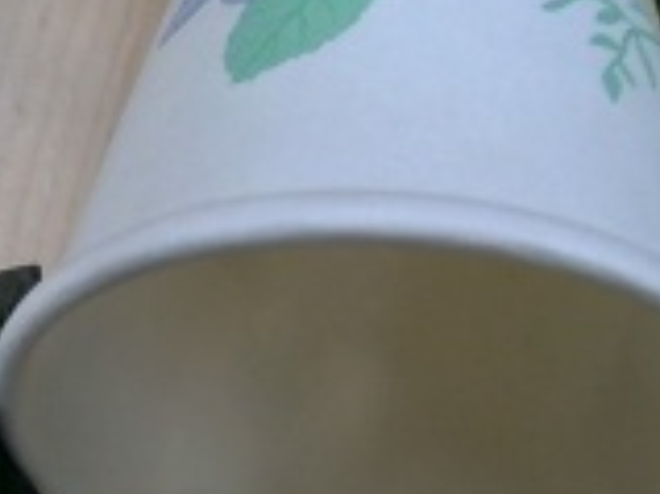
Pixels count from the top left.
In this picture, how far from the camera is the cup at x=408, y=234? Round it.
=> 6 cm
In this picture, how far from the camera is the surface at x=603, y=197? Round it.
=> 6 cm
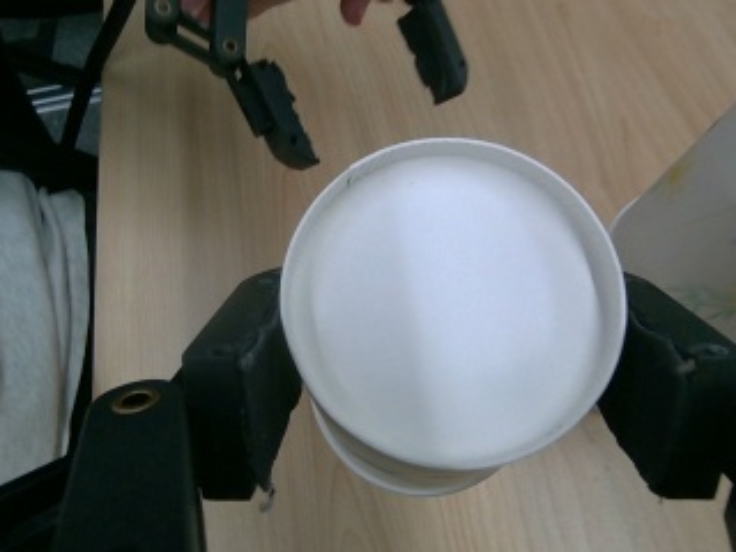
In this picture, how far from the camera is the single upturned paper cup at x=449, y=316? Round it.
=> 8 cm
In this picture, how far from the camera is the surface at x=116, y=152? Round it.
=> 35 cm
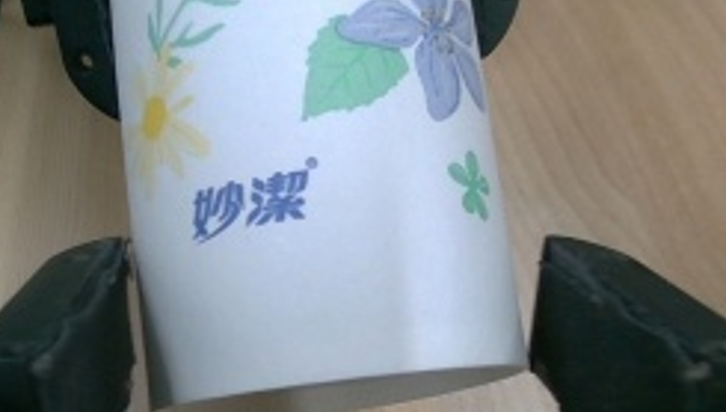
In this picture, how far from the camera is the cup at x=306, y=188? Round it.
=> 7 cm
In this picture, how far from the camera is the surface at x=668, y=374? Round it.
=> 7 cm
